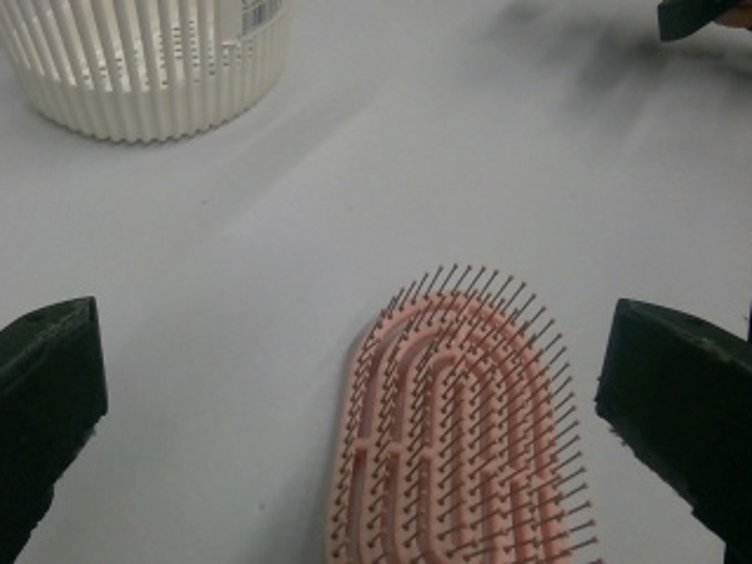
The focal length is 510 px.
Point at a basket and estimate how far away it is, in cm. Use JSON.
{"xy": [142, 69], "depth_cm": 21.4}
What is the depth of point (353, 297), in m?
0.209
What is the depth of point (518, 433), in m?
0.166
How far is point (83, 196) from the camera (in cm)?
22.6
